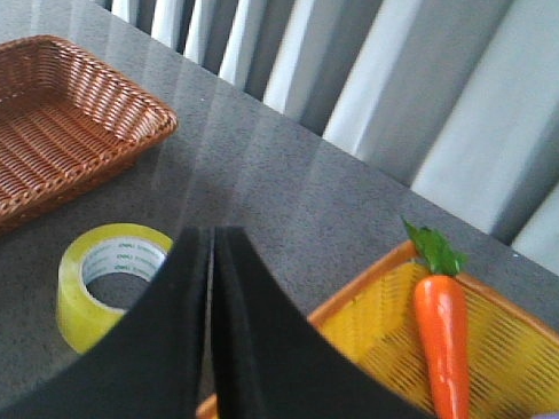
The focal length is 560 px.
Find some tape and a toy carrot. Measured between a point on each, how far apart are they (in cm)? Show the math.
Tape: pixel (134, 250), depth ≈ 51.8 cm
Toy carrot: pixel (439, 301), depth ≈ 48.6 cm
Offset across the image ≈ 26.8 cm
Depth offset = 51.8 - 48.6 = 3.2 cm
Total distance = sqrt(offset across the image^2 + depth offset^2) = sqrt(26.8^2 + 3.2^2) = 27.0 cm
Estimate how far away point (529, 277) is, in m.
0.646
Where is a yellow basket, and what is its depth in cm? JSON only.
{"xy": [524, 366], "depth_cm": 49.0}
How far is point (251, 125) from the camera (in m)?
0.779
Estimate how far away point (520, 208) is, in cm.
67.4
